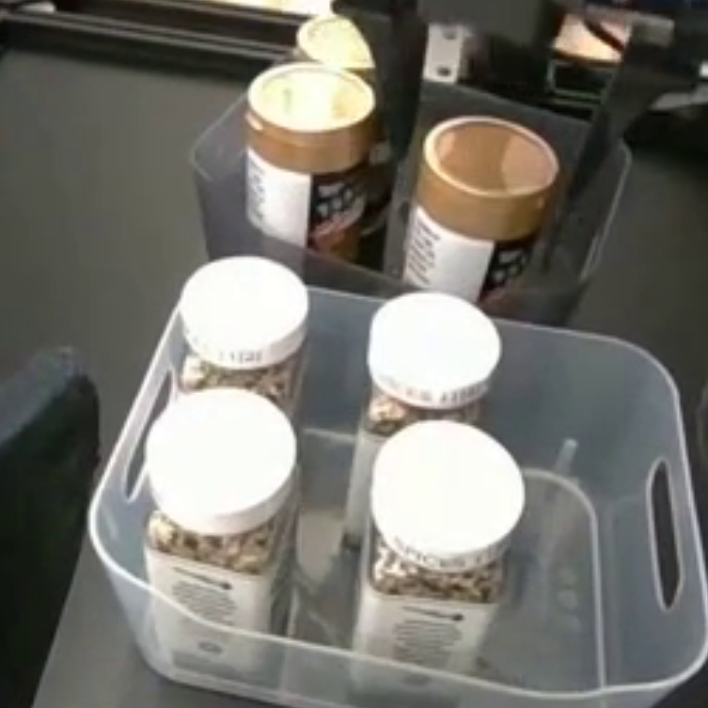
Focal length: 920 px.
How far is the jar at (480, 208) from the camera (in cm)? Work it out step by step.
Real size ≈ 5.5 cm
Endpoints: (415, 190), (540, 225)
Size in pixels = √((540 - 415)² + (225 - 190)²) = 130 px
Distance = focal length · real size / size in pixels = 920 · 5.5 / 130 = 38.9 cm
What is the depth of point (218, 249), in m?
0.46
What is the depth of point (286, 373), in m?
0.32
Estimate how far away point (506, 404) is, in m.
0.39
